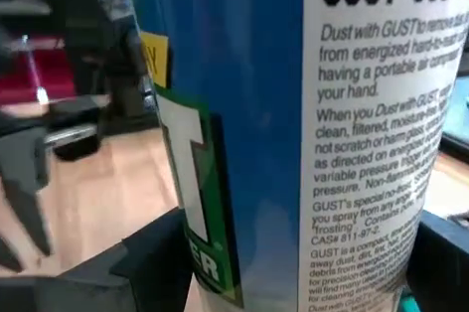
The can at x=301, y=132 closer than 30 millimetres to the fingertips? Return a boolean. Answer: false
